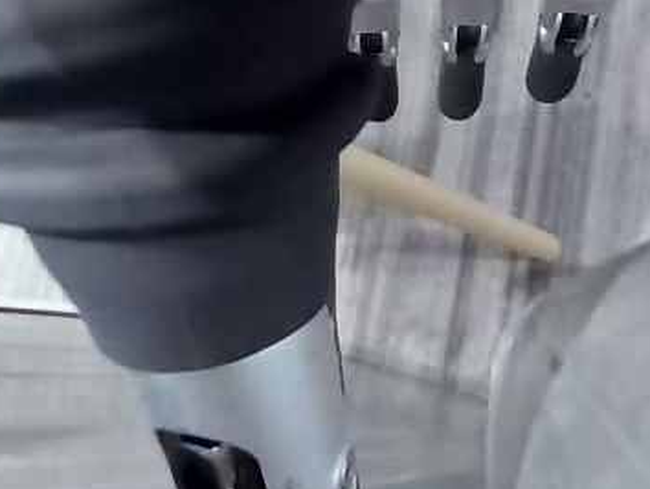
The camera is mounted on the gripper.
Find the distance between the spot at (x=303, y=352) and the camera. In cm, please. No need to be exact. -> 6 centimetres
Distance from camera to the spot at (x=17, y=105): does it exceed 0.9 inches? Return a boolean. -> true
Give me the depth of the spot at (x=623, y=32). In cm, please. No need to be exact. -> 46 centimetres
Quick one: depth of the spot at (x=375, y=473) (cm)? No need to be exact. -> 31 centimetres
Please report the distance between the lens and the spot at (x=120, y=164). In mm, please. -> 50 millimetres
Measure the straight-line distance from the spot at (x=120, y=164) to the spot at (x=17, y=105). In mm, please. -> 10 millimetres
